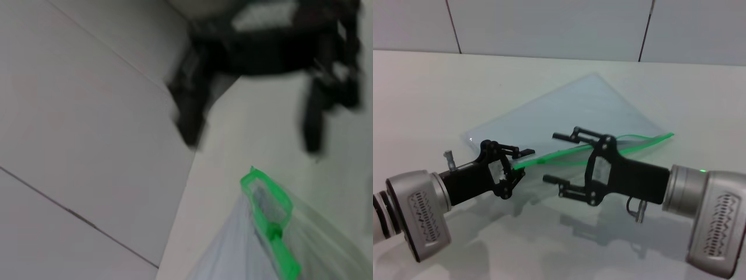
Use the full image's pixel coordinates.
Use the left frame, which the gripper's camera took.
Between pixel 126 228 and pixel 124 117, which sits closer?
pixel 126 228

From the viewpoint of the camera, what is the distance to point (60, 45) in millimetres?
704

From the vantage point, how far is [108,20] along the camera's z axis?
84.3 cm

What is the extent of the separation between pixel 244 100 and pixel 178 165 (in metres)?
0.190

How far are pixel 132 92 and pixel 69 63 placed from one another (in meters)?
0.139

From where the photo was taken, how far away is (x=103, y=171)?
61.2cm

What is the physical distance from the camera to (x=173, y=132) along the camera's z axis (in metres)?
0.787

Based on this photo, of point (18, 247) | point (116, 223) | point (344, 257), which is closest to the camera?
point (344, 257)

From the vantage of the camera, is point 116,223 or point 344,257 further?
point 116,223

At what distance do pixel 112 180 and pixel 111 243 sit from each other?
11.1 cm

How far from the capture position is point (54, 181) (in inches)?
21.56

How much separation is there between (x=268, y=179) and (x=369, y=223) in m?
0.160

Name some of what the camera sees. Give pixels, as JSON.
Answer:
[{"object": "bag", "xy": [232, 260]}]

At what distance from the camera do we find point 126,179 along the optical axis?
634 millimetres

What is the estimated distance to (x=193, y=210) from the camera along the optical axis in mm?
592

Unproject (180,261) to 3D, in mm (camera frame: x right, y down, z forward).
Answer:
(-3, 175, 516)

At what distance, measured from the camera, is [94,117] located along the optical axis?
66.5cm

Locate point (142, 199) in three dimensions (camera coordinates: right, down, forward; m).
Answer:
(-0.071, 0.103, 0.633)
